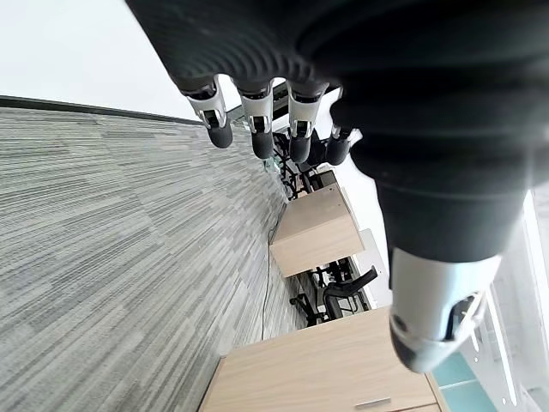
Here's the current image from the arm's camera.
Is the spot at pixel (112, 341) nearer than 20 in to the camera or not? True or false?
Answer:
false
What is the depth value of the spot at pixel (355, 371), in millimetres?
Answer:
~854 mm
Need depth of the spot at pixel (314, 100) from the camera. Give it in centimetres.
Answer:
~14 cm
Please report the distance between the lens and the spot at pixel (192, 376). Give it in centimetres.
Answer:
~102 cm
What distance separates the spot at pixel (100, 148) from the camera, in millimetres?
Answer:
~1031 mm
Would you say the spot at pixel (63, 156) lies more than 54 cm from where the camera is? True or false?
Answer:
true
